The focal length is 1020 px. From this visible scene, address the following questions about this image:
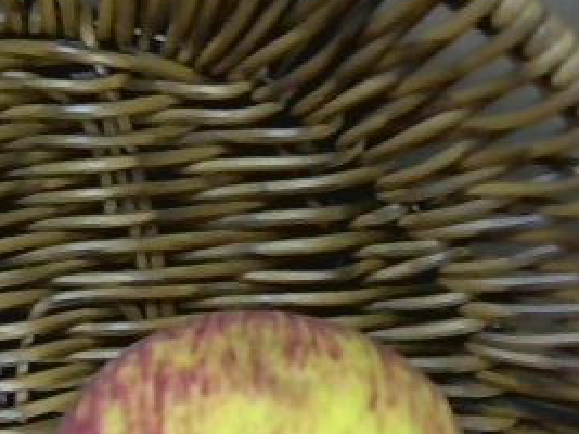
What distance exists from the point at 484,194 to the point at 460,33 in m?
0.035

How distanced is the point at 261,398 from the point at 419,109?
2.39 inches

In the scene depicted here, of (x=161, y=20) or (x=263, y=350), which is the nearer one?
(x=263, y=350)

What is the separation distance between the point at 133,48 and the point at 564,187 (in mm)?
79

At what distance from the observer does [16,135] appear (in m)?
0.184

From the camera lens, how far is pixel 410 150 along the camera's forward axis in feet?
0.608

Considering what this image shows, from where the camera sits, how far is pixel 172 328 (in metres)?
0.164

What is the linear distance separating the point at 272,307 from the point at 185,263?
0.74 inches

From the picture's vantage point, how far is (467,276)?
7.69 inches

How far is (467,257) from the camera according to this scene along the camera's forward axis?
0.194 meters

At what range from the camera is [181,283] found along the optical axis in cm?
19.6

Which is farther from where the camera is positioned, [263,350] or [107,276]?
[107,276]

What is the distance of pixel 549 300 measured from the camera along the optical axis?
0.623 ft

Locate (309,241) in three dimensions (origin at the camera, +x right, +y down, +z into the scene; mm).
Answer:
(4, 5, 191)

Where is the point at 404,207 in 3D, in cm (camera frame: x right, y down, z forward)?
(2.2, -0.2, 19.3)

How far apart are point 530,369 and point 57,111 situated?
0.338 ft

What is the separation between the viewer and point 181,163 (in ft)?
0.618

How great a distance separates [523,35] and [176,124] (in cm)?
6.7

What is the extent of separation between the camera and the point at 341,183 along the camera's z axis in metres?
0.189

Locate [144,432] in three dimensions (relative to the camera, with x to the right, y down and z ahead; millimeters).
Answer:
(-21, 31, 145)

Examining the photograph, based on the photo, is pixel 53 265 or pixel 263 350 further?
pixel 53 265
